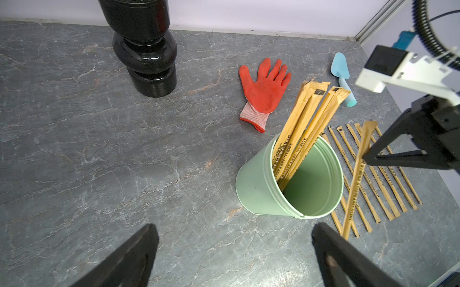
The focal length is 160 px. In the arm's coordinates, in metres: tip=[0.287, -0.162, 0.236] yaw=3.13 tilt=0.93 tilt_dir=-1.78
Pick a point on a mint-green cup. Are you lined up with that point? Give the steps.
Mint-green cup: at (264, 201)
Going straight down, the gripper lands at: (201, 224)
Gap right in the picture: about 0.074 m
Gap up in the picture: about 0.029 m
Picture right, in the arm's axes = (cos(yaw), sin(yaw)) = (cos(3.13), sin(3.13)) = (-1.000, 0.012)
Picture up, in the arm's axes = (-sin(yaw), cos(yaw)) = (-0.012, -1.000)
Move = gap right * picture right + gap up * picture up = 0.074 * (-1.000, 0.012) + 0.029 * (-0.012, -1.000) = (-0.074, -0.028) m
Goal = tip + move = (0.287, -0.162) + (-0.074, -0.028) = (0.213, -0.190) m
Length of the move = sqrt((-0.074)^2 + (-0.028)^2) = 0.079 m
Lined up (within 0.02 m)? 0.079 >= 0.02, so no
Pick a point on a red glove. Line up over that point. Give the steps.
Red glove: at (264, 92)
Going straight down, the gripper lands at: (201, 224)
Gap right in the picture: about 0.136 m
Gap up in the picture: about 0.290 m
Picture right, in the arm's axes = (cos(yaw), sin(yaw)) = (cos(3.13), sin(3.13)) = (-1.000, 0.012)
Picture up, in the arm's axes = (-sin(yaw), cos(yaw)) = (-0.012, -1.000)
Move = gap right * picture right + gap up * picture up = 0.136 * (-1.000, 0.012) + 0.290 * (-0.012, -1.000) = (-0.139, -0.288) m
Goal = tip + move = (0.287, -0.162) + (-0.139, -0.288) = (0.148, -0.450) m
Length of the move = sqrt((-0.139)^2 + (-0.288)^2) = 0.320 m
Lined up before moving (within 0.02 m)? 0.320 >= 0.02, so no
